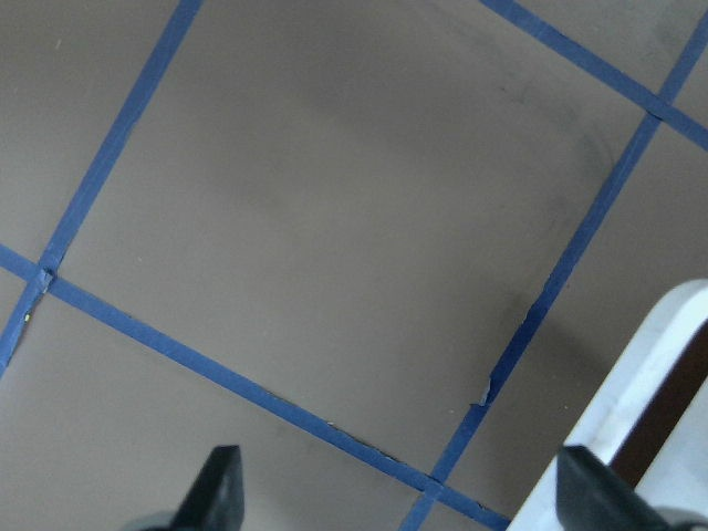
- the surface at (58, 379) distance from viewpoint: 26.9 cm
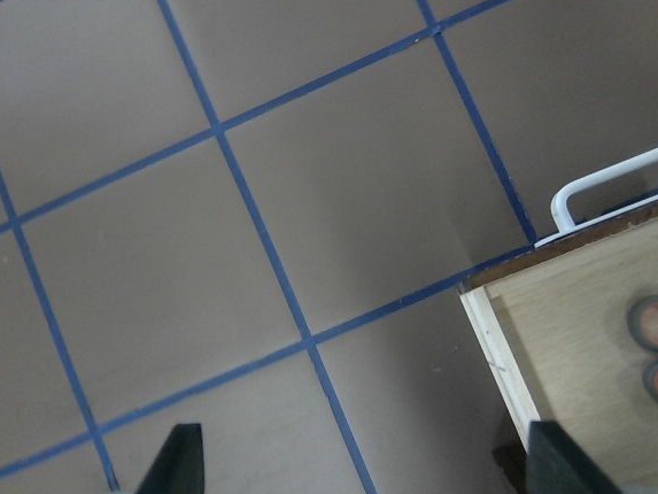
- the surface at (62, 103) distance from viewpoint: 56.5 cm
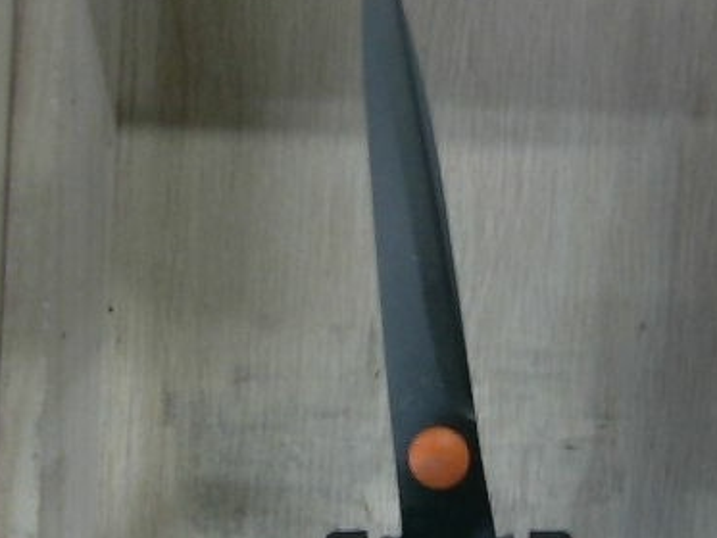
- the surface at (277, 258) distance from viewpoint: 21.8 cm
